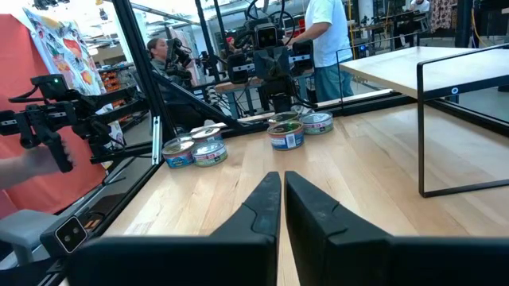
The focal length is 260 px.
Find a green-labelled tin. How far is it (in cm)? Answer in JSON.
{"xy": [316, 121], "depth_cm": 59.6}
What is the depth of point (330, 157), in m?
0.49
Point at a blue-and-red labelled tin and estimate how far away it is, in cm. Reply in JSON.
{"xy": [177, 154], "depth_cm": 59.5}
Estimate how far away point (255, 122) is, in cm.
75.4
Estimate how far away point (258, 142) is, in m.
0.64
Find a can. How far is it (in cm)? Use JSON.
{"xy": [285, 132], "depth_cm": 55.3}
